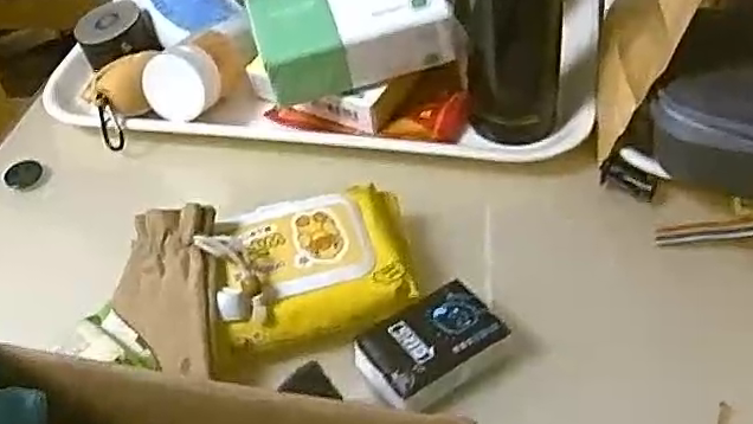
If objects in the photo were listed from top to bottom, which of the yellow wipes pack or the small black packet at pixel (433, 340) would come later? the small black packet
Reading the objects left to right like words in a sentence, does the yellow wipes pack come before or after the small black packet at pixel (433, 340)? before
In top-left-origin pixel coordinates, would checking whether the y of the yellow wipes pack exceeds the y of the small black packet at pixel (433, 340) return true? no
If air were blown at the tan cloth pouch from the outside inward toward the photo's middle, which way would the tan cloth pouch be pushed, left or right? right
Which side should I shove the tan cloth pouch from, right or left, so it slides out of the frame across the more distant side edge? left
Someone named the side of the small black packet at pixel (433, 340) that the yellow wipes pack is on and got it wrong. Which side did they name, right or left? right
